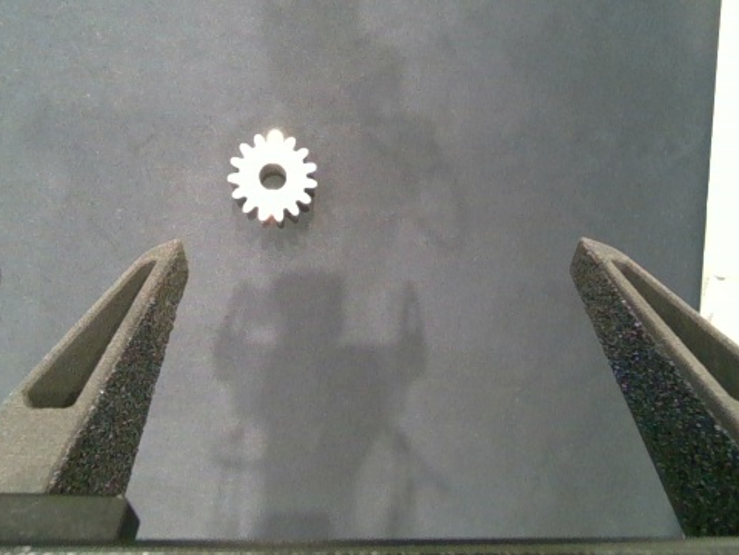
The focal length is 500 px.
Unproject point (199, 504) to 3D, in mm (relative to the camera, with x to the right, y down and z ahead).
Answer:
(-107, 142, 304)

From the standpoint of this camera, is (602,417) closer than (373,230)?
No

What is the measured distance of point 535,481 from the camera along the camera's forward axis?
0.344 metres

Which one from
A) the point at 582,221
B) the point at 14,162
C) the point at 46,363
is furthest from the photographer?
the point at 582,221

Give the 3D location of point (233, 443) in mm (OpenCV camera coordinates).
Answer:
(-86, 104, 307)

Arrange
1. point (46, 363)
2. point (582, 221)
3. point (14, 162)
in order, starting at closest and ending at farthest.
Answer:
point (46, 363) < point (14, 162) < point (582, 221)

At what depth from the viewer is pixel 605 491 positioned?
353 millimetres

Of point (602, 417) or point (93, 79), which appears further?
point (602, 417)

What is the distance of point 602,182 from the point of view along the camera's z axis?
34.7 cm

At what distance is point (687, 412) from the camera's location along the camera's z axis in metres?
0.087

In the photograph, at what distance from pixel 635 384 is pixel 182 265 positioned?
4.05 inches

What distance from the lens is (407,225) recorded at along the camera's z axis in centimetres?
32.4

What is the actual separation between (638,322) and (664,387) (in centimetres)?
1.4

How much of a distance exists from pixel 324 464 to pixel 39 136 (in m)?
0.266

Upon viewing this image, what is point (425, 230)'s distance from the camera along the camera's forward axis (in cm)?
32.6

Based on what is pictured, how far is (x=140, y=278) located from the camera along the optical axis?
0.104 meters

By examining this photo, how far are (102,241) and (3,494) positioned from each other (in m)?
0.262

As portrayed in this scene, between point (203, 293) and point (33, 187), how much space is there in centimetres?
11.9

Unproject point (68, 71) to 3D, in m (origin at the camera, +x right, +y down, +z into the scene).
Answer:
(-0.181, -0.123, 0.285)

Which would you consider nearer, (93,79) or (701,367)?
(701,367)

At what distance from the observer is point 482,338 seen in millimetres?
335

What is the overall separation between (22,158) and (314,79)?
7.19 inches

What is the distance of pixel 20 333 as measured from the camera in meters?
0.284
